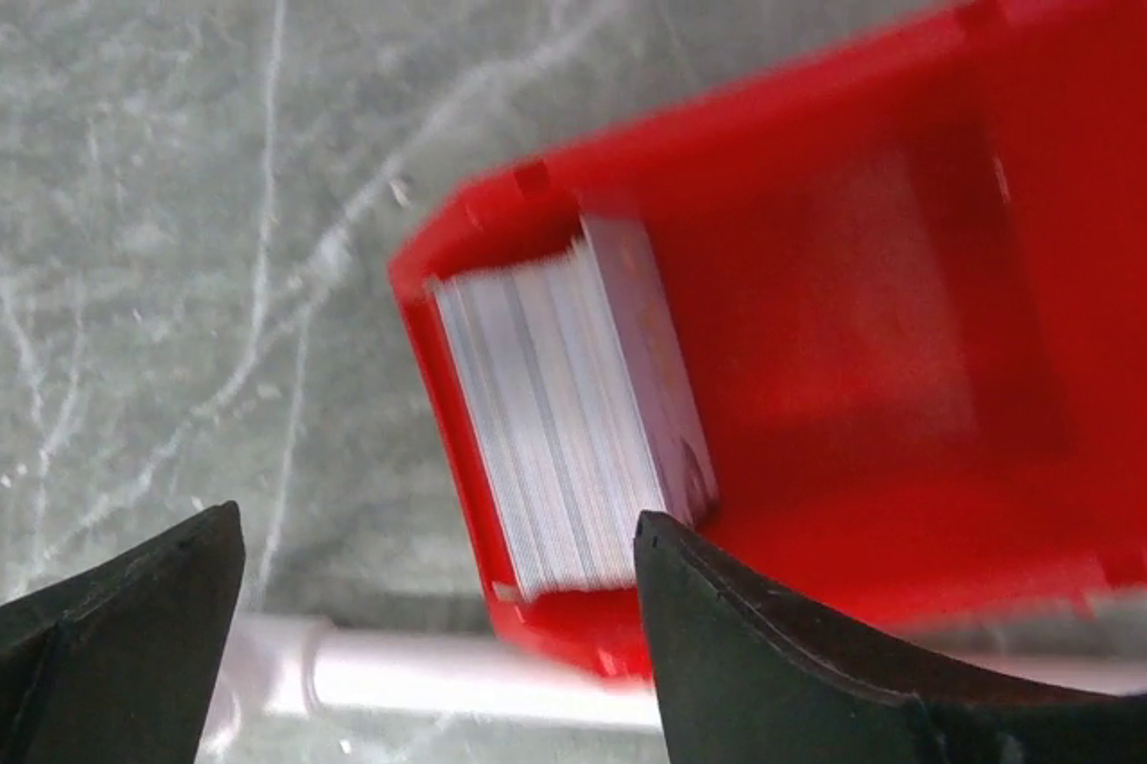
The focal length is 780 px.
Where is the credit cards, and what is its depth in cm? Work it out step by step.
Position in the image: (578, 422)
Endpoints: (546, 258), (616, 586)
Size in the image = sqrt((616 - 546)^2 + (586 - 258)^2) = 335 px
Real size ≈ 8.6 cm
Distance from the camera = focal length * real size / size in the image = 780 * 8.6 / 335 = 20.0 cm
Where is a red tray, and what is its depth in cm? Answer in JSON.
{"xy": [946, 269], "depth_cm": 21.7}
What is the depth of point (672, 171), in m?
0.18
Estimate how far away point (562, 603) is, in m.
0.21
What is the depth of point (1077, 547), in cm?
15.4
